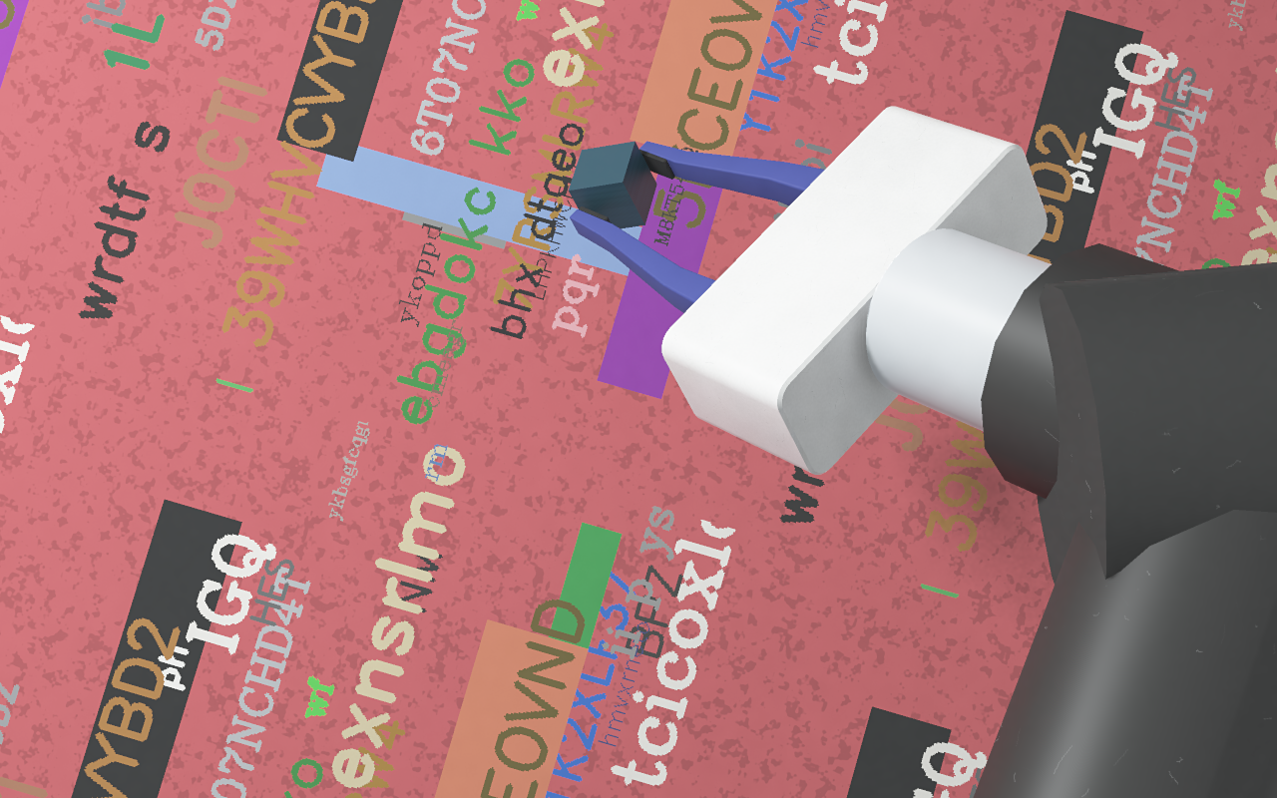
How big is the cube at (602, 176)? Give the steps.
Real size ≈ 3.1 cm
Endpoints: (575, 167), (653, 193)
Size in pixels = √((653 − 575)² + (193 − 167)²) = 82 px
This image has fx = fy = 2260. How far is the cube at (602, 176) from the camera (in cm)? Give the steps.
Distance from the camera = focal length × real size ÷ size in pixels = 2260 × 3.1 ÷ 82 = 85.4 cm
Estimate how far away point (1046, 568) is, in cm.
98.7
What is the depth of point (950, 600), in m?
0.985
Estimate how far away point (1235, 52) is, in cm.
100.9
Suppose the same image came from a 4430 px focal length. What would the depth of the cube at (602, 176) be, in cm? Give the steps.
Distance from the camera = focal length × real size ÷ size in pixels = 4430 × 3.1 ÷ 82 = 167.5 cm
